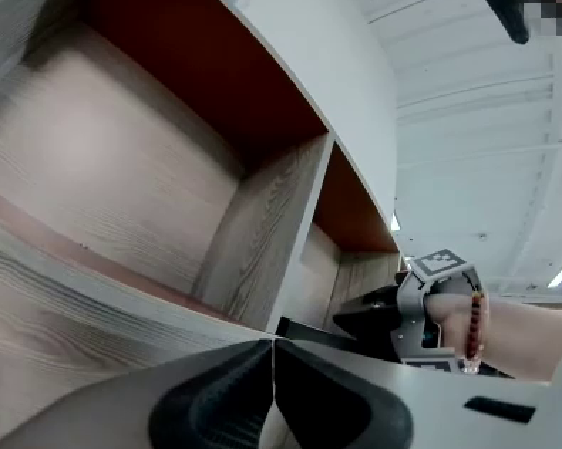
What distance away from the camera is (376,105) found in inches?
32.36

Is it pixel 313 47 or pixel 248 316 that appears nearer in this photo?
pixel 248 316

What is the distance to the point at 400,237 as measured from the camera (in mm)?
3484

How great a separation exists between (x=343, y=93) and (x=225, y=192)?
526mm

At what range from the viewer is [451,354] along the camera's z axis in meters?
0.143

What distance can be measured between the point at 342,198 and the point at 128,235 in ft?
0.908

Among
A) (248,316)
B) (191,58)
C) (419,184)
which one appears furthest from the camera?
(419,184)

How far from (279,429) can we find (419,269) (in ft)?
1.246

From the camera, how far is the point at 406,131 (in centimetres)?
181.4

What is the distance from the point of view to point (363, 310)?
0.251 meters

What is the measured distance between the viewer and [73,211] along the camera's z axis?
147 millimetres

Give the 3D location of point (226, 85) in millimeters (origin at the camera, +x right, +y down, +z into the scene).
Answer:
(-55, -145, 200)

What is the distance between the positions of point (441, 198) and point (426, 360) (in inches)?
113.59

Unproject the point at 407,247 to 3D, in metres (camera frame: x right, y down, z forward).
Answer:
(2.364, 0.412, 3.680)

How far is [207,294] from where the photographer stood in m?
0.203

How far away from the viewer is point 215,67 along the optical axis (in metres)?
0.183

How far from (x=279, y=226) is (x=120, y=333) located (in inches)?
7.39

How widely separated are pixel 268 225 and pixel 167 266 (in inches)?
4.70

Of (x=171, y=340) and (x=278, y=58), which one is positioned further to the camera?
(x=171, y=340)

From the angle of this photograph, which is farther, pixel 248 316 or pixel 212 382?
pixel 248 316

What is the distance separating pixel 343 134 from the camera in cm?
54.2

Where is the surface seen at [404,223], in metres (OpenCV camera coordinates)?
(1.921, -0.031, 3.095)

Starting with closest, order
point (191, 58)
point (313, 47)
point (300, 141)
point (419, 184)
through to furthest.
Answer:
point (191, 58) → point (300, 141) → point (313, 47) → point (419, 184)
